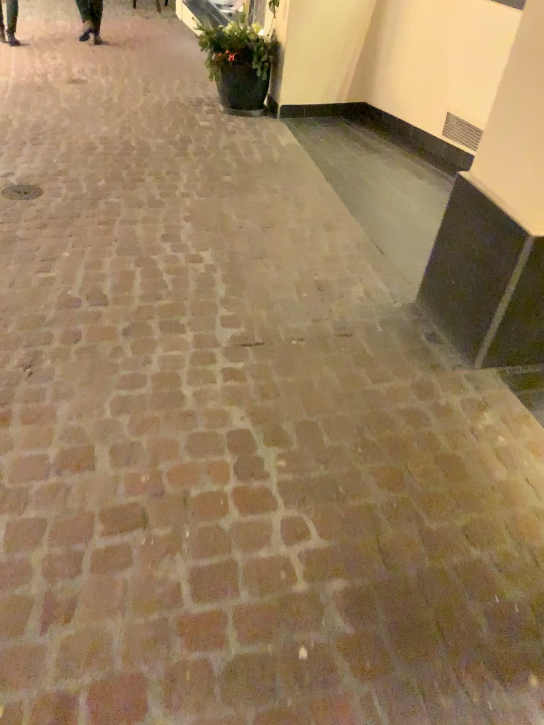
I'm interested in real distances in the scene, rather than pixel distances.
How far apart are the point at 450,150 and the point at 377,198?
950 mm

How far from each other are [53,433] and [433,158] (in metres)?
3.20

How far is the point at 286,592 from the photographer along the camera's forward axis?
52.0 inches

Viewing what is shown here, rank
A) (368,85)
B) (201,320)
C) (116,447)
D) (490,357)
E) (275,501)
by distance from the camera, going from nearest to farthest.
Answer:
(275,501) → (116,447) → (490,357) → (201,320) → (368,85)

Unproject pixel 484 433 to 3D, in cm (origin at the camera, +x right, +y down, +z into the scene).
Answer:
(63, 23, 179)

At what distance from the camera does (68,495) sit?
1.49 meters

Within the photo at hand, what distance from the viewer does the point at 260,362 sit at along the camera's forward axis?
200cm

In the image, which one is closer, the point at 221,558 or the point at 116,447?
the point at 221,558

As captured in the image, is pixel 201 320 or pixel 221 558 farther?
pixel 201 320

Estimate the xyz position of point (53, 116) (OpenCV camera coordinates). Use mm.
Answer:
(-1527, -1679, 4250)

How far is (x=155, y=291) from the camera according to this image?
2346 mm

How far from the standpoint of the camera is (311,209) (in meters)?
3.17

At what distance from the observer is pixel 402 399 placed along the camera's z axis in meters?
1.90

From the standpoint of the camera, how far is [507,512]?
154 cm

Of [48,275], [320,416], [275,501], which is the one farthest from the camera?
[48,275]

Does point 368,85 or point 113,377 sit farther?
point 368,85

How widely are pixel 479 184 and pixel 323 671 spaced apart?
5.11 feet

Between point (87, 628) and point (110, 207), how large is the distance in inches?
88.5

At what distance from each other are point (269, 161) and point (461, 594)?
302 centimetres

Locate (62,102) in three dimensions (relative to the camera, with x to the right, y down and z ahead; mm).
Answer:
(-1586, -1922, 4594)

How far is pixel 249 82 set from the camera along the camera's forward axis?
4547mm

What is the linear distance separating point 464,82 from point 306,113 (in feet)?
4.71

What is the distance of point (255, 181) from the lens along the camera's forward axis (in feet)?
11.4
